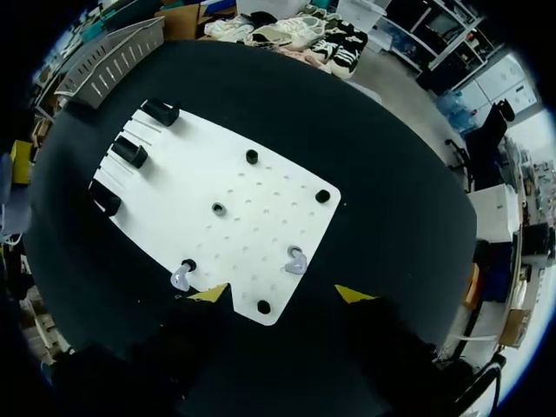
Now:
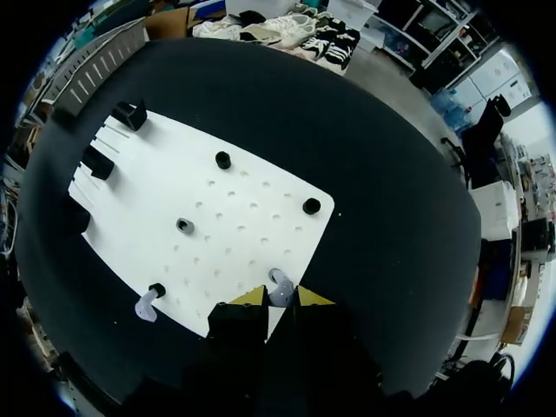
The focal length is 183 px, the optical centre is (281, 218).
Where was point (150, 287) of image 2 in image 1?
[183, 262]
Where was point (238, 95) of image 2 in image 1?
[260, 100]
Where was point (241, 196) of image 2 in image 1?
[267, 186]
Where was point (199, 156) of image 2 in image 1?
[230, 152]
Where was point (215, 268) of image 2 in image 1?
[243, 244]
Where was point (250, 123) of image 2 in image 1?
[272, 126]
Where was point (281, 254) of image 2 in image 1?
[298, 233]
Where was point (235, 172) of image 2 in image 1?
[262, 167]
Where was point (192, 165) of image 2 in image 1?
[224, 159]
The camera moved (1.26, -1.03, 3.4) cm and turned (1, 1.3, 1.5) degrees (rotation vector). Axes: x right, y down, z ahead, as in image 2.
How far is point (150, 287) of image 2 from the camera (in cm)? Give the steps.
In image 1: (183, 262)
Lens distortion: too large to triangulate
Depth ≈ 11.0 cm
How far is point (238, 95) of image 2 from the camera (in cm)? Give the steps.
In image 1: (260, 100)
Lens distortion: too large to triangulate
Depth ≈ 16.7 cm
